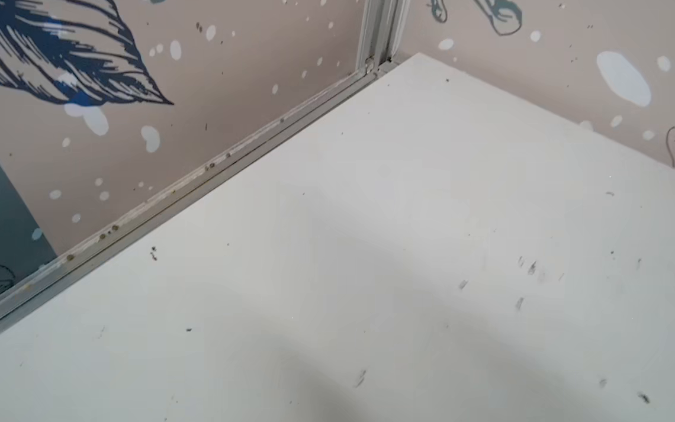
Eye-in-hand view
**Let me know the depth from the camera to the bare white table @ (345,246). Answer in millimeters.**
317 millimeters

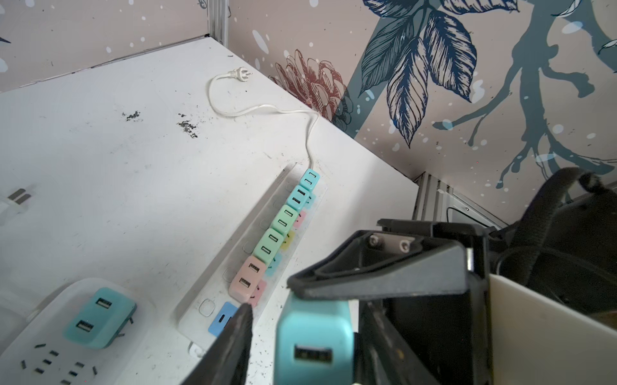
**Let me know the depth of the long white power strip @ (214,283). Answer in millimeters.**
274 millimeters

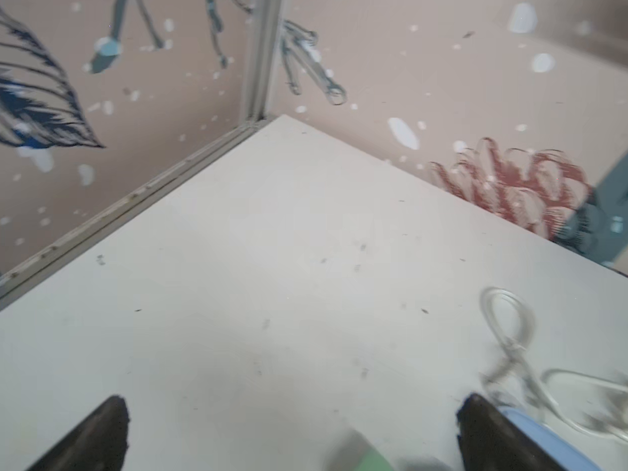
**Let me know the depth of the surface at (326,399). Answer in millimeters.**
291 millimeters

